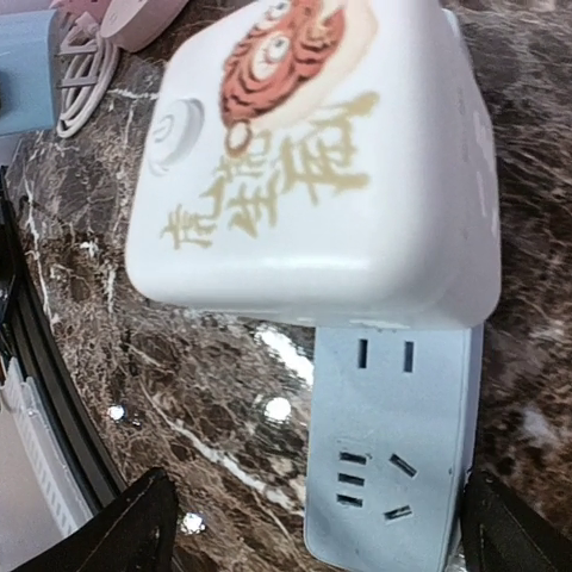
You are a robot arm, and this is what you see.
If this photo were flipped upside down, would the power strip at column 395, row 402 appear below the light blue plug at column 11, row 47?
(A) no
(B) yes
(A)
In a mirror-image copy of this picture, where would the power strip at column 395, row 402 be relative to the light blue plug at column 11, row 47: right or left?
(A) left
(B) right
(A)
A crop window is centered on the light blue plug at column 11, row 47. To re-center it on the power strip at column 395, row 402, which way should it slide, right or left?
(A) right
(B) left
(A)
